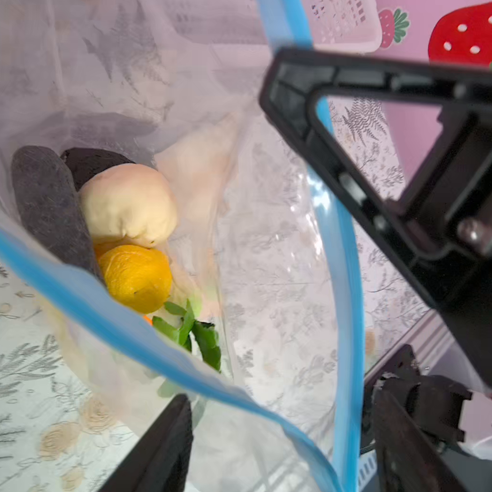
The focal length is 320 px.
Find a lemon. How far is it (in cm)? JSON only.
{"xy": [135, 268], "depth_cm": 23.8}
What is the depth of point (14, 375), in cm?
28.7
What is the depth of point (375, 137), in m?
0.616
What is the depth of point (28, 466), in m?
0.285
